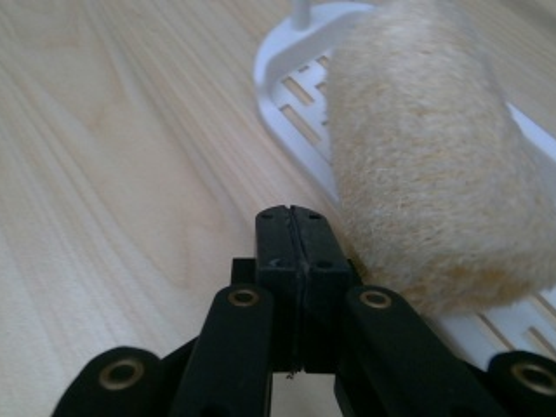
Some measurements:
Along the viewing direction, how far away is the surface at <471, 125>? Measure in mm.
94
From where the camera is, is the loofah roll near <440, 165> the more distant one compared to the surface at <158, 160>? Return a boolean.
false
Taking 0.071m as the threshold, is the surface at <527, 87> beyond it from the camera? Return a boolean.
true
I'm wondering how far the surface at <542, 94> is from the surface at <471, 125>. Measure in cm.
8
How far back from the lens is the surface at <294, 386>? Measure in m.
0.11
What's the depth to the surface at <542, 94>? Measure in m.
0.15
